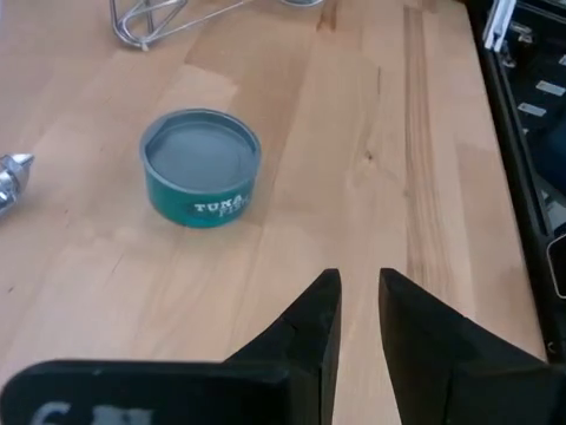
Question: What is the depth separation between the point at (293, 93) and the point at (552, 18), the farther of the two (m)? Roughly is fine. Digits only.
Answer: 0.19

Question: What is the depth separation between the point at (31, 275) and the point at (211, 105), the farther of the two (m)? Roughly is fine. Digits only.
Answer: 0.09

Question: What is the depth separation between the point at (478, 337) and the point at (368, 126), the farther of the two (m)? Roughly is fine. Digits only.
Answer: 0.25

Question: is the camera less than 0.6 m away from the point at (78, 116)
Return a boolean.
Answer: True

